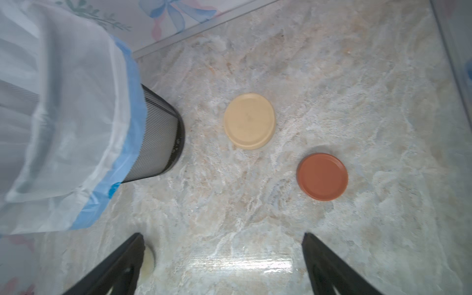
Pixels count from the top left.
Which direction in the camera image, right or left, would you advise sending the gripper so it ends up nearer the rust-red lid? right
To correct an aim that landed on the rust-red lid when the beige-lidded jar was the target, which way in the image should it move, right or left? left
